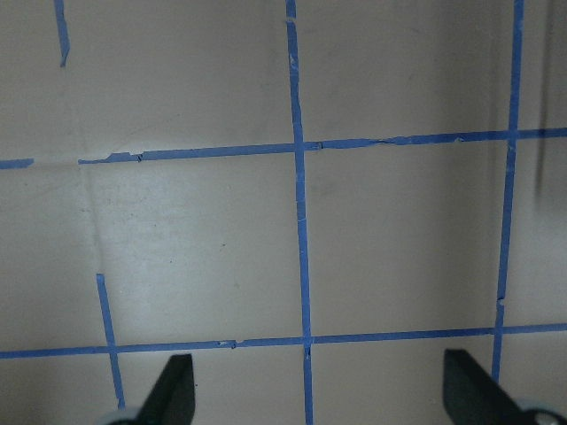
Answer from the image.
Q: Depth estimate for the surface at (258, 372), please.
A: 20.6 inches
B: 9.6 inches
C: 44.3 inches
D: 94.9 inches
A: A: 20.6 inches
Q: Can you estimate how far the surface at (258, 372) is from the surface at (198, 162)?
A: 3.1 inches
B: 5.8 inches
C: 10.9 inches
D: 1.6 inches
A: C: 10.9 inches
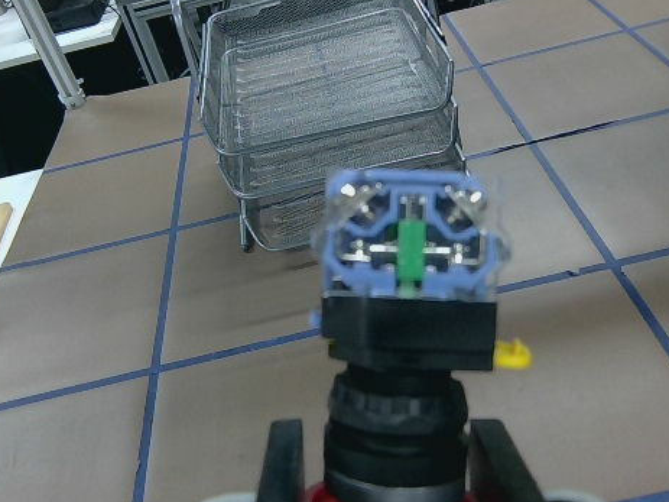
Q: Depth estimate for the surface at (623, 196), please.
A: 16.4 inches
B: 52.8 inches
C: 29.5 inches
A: C: 29.5 inches
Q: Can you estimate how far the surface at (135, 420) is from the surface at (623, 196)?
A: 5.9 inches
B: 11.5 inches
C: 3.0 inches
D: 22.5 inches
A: D: 22.5 inches
